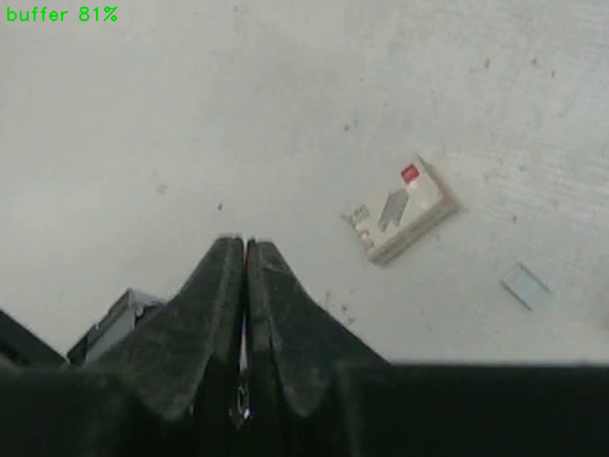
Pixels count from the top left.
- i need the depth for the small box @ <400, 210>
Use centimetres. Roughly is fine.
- It's 36 centimetres away.
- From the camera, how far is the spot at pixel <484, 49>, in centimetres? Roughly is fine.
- 37 centimetres.
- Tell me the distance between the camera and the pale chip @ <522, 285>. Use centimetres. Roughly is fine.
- I'd say 34 centimetres.
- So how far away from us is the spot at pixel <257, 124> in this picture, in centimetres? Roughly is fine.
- Maybe 44 centimetres.
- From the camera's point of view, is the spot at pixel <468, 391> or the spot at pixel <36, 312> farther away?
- That's the spot at pixel <36, 312>.
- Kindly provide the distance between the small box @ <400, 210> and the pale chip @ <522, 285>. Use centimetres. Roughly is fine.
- Around 7 centimetres.
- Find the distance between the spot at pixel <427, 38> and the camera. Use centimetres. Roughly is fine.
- Looks like 38 centimetres.
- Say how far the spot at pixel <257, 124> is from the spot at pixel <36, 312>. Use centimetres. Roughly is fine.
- Close to 23 centimetres.
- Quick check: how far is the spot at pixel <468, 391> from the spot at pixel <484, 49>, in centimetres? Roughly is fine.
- Roughly 36 centimetres in a straight line.
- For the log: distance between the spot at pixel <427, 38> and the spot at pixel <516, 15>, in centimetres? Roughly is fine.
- It comes to 5 centimetres.
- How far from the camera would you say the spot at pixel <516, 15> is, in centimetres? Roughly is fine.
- Roughly 36 centimetres from the viewpoint.
